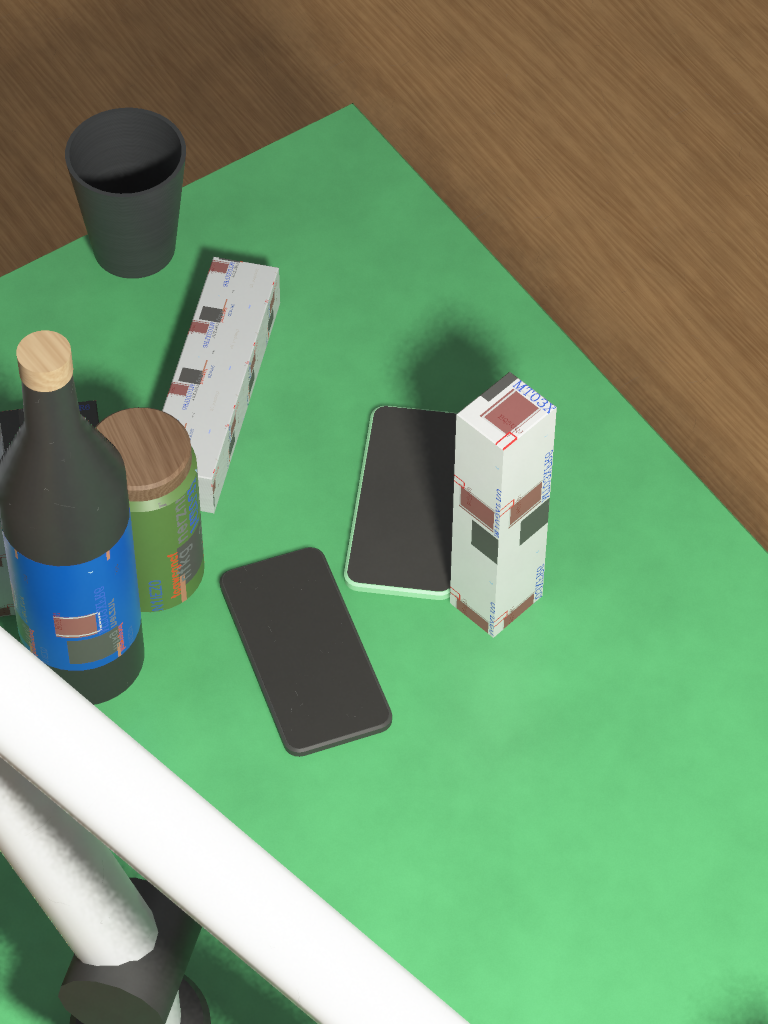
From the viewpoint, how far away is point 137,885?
1731 mm

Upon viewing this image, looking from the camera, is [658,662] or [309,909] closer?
[309,909]

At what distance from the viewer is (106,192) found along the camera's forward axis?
6.849 ft

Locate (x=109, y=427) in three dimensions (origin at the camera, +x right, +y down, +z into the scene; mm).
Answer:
(-167, -51, 1926)

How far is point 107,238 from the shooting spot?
6.998 feet

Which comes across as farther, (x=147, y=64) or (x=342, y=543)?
(x=147, y=64)

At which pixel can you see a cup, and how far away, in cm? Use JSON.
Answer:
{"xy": [128, 188], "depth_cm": 218.0}

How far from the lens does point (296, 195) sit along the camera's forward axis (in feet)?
7.270

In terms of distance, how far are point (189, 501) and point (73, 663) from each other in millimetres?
121

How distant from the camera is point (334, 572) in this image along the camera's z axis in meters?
2.025

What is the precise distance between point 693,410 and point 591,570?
4.143 feet

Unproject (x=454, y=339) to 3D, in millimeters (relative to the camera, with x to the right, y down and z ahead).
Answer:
(48, -116, 2139)

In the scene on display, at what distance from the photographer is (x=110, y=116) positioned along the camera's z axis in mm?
2132

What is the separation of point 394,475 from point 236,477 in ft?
0.339

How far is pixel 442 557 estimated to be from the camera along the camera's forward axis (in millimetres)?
2022

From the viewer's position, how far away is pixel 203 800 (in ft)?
4.988

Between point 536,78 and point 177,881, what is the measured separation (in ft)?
7.097

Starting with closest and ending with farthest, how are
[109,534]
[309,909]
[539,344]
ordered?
[309,909] < [109,534] < [539,344]
